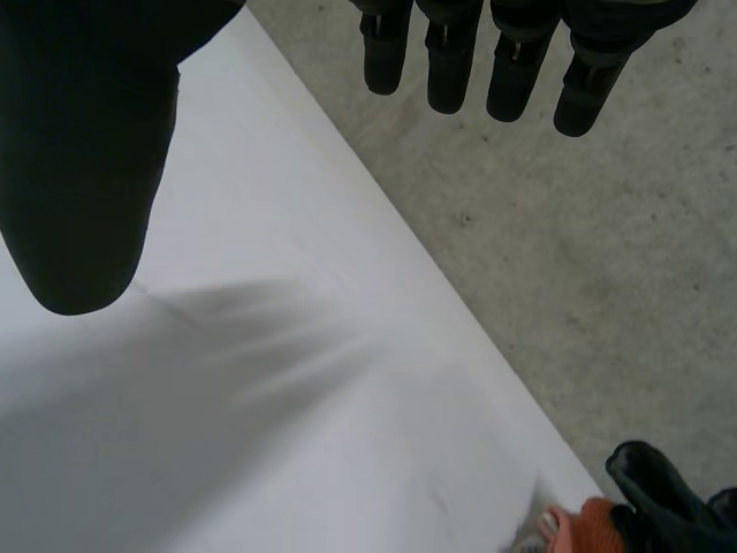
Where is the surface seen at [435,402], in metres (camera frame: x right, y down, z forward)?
(0.060, 0.110, 0.384)

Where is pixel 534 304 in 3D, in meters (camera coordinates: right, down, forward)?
(0.238, 0.045, 0.633)

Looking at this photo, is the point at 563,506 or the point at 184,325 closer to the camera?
the point at 184,325

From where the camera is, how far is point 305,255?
0.368 metres

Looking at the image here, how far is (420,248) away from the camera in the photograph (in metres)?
0.674

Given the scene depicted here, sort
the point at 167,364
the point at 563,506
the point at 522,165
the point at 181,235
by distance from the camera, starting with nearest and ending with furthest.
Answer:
the point at 167,364
the point at 181,235
the point at 563,506
the point at 522,165

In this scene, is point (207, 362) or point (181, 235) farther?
point (181, 235)

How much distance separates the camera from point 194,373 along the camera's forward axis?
0.688ft

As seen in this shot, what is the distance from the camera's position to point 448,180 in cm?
67.1

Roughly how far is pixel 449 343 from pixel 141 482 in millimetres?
386

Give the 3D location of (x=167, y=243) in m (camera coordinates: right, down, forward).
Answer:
(-0.109, -0.016, 0.250)

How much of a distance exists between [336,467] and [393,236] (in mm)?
388

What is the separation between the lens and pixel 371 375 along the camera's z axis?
331mm

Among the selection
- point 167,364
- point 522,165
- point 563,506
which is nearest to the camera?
point 167,364

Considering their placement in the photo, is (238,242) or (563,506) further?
(563,506)

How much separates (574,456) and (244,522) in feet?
1.855

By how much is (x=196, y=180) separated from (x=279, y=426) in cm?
17.9

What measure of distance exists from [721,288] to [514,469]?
35.7cm

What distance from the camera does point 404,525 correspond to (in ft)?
0.836

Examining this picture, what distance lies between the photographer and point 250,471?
7.87 inches

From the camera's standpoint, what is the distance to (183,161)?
0.312m

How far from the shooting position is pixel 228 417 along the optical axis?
0.686ft

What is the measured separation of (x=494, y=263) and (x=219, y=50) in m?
0.450
